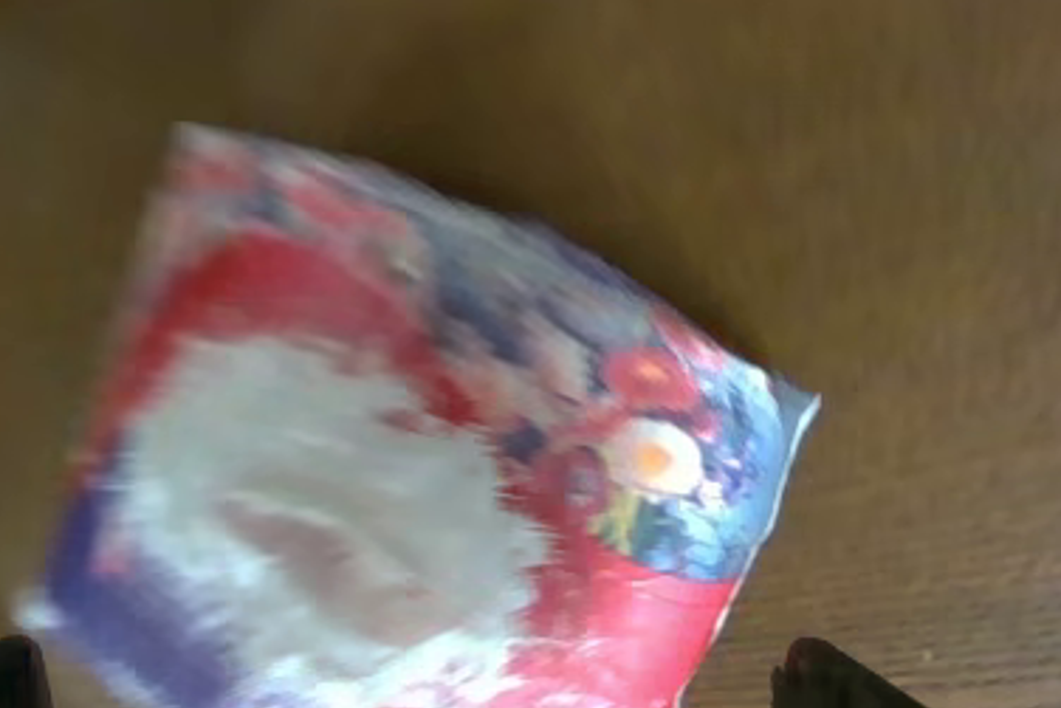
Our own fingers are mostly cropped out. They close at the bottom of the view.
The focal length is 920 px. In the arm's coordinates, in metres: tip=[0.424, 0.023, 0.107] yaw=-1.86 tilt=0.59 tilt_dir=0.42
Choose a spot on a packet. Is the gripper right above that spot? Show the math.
Packet: at (427, 486)
Where the gripper would land: (545, 573)
Gap right in the image ≈ -0.020 m
Gap up in the image ≈ 0.013 m
Image right, in the arm's axes = (cos(yaw), sin(yaw)) = (cos(-1.86), sin(-1.86)) = (-0.285, -0.958)
Image up, in the arm's axes = (-sin(yaw), cos(yaw)) = (0.958, -0.285)
Move = gap right × image right + gap up × image up = -0.020 × (-0.285, -0.958) + 0.013 × (0.958, -0.285) = (0.018, 0.015) m
Goal = tip + move = (0.424, 0.023) + (0.018, 0.015) = (0.442, 0.038) m
Distance to move = √(0.018² + 0.015²) = 0.023 m
Lined up (within 0.02 m)? 0.023 ≥ 0.02, so no
